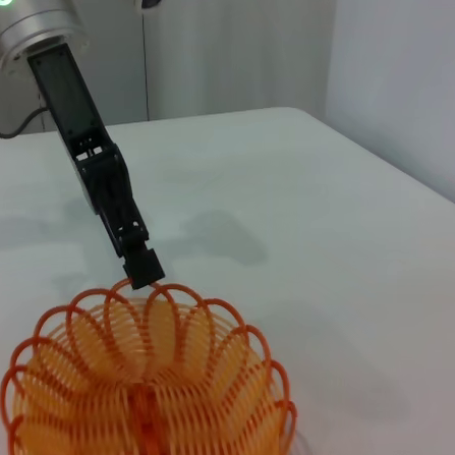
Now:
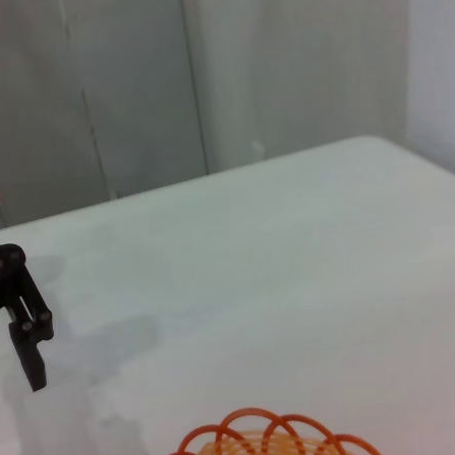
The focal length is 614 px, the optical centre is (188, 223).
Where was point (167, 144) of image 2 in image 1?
[111, 115]
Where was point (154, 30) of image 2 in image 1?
[108, 0]
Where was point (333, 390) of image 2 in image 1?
[218, 292]
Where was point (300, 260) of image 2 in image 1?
[210, 196]
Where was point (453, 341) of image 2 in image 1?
[326, 265]
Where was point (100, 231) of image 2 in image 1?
[29, 158]
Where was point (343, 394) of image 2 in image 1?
[225, 295]
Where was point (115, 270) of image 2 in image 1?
[39, 190]
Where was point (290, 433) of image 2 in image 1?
[169, 299]
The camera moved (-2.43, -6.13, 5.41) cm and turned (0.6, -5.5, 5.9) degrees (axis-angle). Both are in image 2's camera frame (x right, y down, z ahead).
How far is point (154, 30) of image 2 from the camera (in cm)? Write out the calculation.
Match in image 1: (108, 0)
Lens distortion: small
With the camera's turn undone = (108, 0) rotated by (-0.6, 5.5, -5.9) degrees = (146, 16)
Shift in y = 16 − 30 = -14 px
Pixels from centre = 16 − 223 = -207 px
Depth = (focal length × move down − pixels from centre × move ahead) / shift = (614 × (-6.13) − (-207) × 5.41) / (-14) = (-3763.82 − (-1119.87)) / (-14) = -2643.95 / (-14) = 188.9 cm
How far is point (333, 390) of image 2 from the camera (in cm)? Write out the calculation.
Match in image 1: (218, 292)
Lens distortion: small
With the camera's turn undone = (218, 292) rotated by (-0.6, 5.5, -5.9) degrees = (285, 293)
Shift in y = 293 − 390 = -97 px
Pixels from centre = 293 − 223 = 70 px
Depth = (focal length × move down − pixels from centre × move ahead) / shift = (614 × (-6.13) − 70 × 5.41) / (-97) = (-3763.82 − 378.7) / (-97) = -4142.52 / (-97) = 42.7 cm
